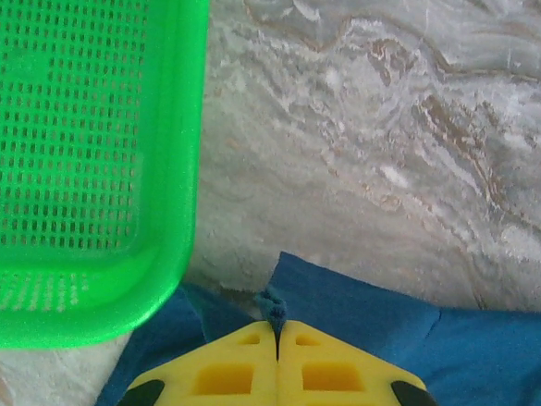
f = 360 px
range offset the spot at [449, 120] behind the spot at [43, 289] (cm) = 14.4
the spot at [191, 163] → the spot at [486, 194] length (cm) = 31.4
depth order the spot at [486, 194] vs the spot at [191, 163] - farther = spot at [486, 194]
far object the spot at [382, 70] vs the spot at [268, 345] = spot at [382, 70]
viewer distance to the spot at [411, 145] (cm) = 35.8
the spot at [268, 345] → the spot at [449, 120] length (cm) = 36.5
